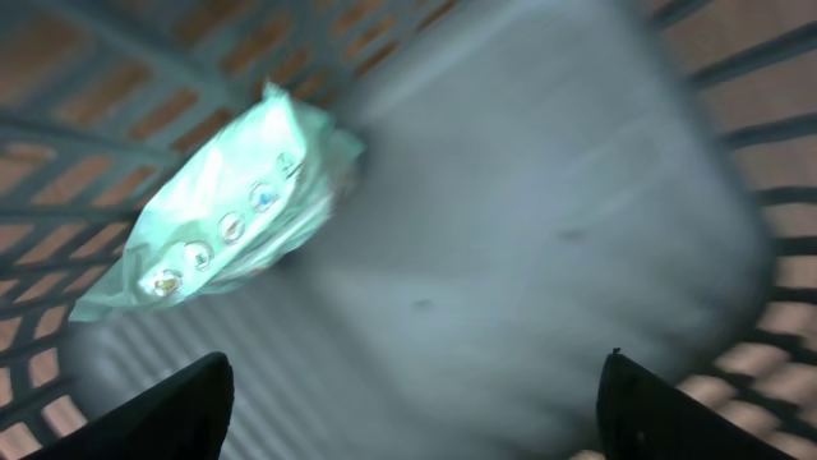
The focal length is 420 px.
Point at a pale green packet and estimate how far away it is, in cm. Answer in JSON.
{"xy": [243, 205], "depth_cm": 16.1}
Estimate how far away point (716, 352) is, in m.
0.225
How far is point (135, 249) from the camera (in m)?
0.167
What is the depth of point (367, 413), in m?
0.240
